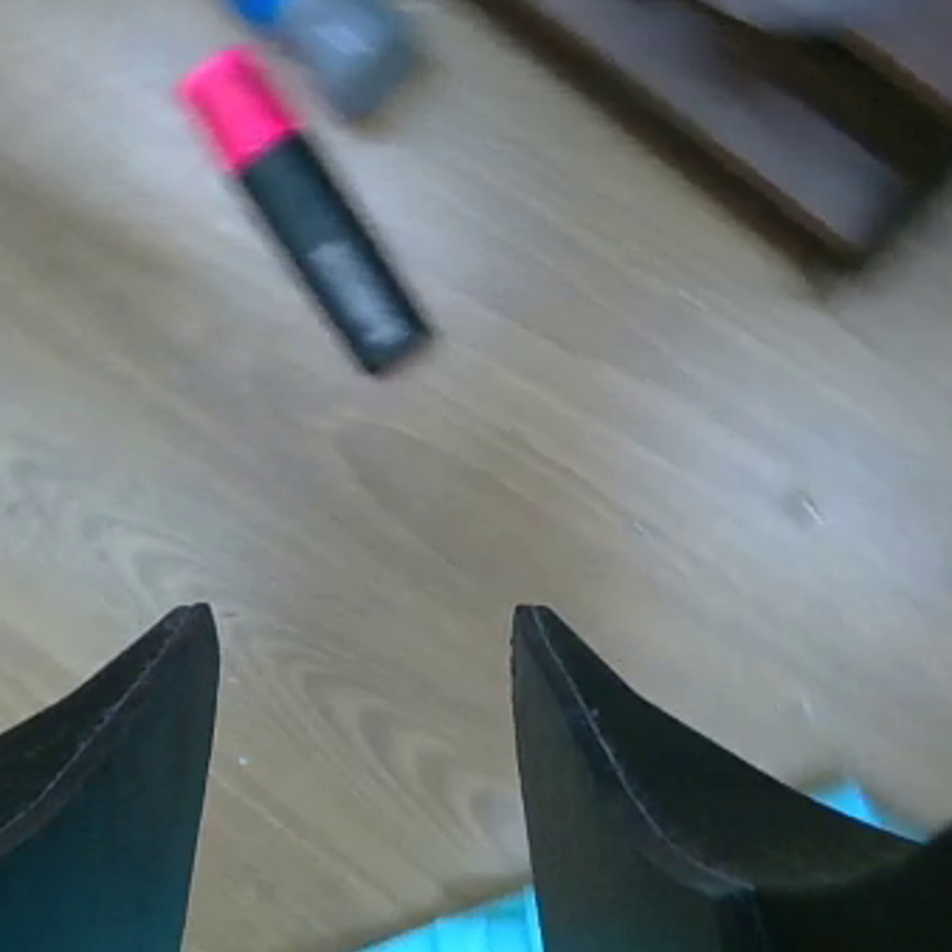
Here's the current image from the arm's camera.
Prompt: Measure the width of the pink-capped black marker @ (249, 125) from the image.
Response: 2.2 cm.

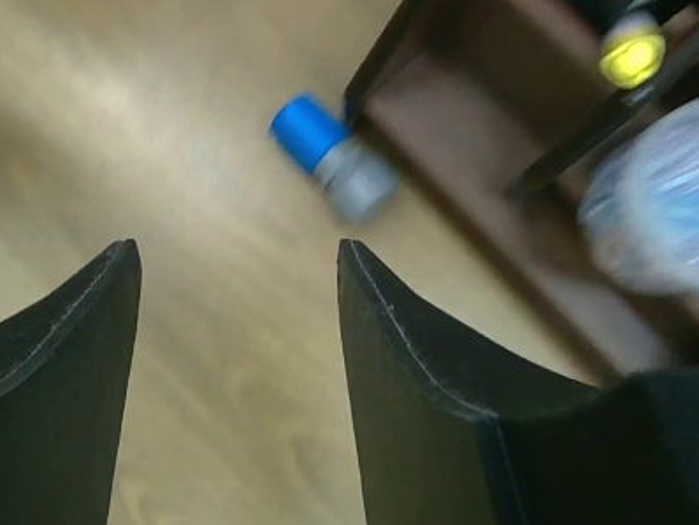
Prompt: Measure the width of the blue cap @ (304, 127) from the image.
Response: 3.0 cm.

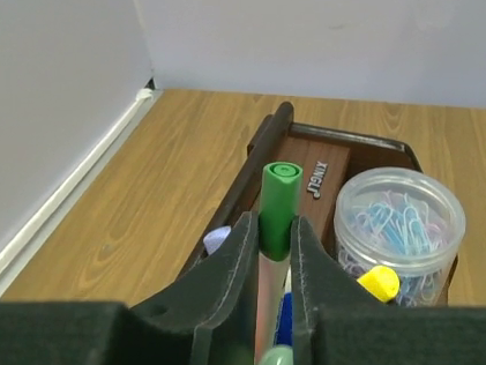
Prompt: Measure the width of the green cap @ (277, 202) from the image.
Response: 1.1 cm.

